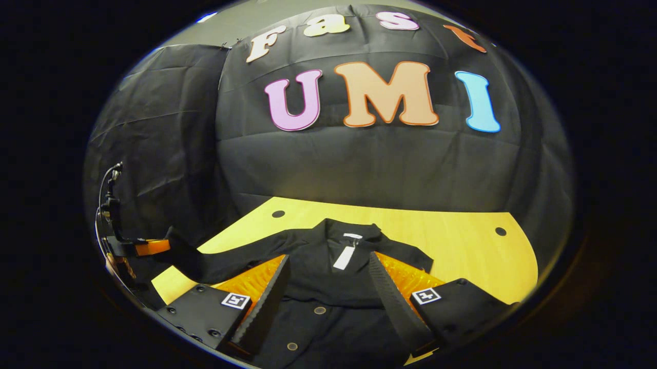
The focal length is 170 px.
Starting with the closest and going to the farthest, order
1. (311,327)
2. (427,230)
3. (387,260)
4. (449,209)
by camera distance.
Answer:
(387,260) → (311,327) → (427,230) → (449,209)

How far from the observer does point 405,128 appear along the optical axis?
0.504m

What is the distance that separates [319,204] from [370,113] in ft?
1.530

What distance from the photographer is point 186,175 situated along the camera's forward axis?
0.698 metres

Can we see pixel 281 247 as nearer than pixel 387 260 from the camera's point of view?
No

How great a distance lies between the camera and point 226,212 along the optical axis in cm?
101.5

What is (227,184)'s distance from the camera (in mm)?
972

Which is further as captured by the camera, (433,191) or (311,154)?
(311,154)

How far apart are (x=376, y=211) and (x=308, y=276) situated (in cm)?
38.0

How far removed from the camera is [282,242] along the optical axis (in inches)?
18.73

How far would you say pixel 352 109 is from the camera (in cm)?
54.2

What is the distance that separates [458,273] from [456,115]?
0.580 meters

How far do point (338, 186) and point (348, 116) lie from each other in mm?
331

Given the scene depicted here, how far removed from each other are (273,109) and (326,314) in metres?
0.859

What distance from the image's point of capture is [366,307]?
25.6 centimetres

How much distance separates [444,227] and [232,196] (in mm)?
1154

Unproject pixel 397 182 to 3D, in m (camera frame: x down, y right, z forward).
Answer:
(-0.079, 0.275, 0.604)

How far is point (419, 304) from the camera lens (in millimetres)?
60

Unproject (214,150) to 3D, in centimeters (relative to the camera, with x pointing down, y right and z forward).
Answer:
(-35.2, -69.2, 84.7)

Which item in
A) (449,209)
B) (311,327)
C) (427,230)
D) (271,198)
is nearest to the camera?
(311,327)

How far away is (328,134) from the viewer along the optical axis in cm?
62.5

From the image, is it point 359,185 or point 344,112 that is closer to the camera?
point 344,112

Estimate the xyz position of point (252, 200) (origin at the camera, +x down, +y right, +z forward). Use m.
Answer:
(-0.001, -0.432, 0.944)
